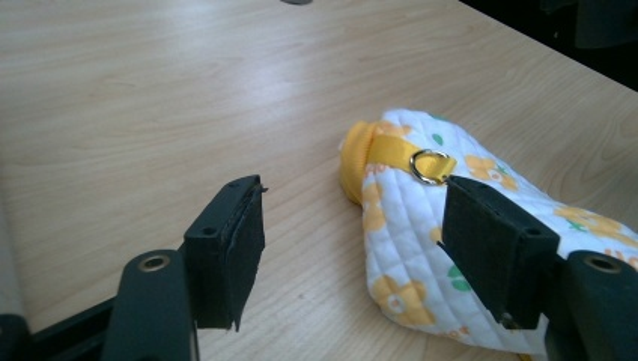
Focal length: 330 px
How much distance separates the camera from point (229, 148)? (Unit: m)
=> It's 0.235 metres away.
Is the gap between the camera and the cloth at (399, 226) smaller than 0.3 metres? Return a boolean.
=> True
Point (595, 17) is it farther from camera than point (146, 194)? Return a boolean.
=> False
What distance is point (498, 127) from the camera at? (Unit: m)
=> 0.301 metres from the camera.
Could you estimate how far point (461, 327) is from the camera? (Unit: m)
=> 0.143 metres, roughly.
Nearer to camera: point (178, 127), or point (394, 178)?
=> Point (394, 178) is the nearer one.
